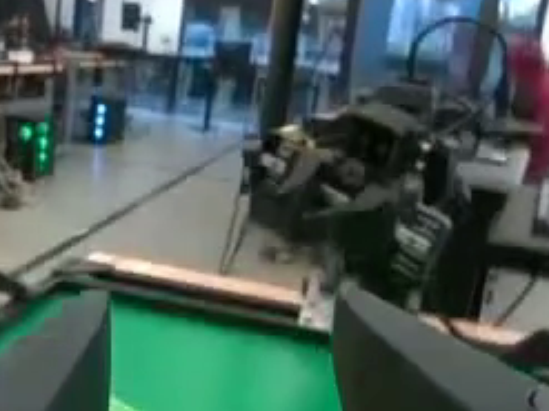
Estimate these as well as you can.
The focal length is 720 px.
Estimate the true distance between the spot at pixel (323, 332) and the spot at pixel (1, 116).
It's about 442.0 centimeters.
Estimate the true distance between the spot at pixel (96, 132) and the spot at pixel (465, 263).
It's about 495.7 centimeters.
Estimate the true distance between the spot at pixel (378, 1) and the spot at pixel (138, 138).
It's about 499.6 centimeters.
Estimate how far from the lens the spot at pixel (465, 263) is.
Its depth is about 118.7 centimeters.
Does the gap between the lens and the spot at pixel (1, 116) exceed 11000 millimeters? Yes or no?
no
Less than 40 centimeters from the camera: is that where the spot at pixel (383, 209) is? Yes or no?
no
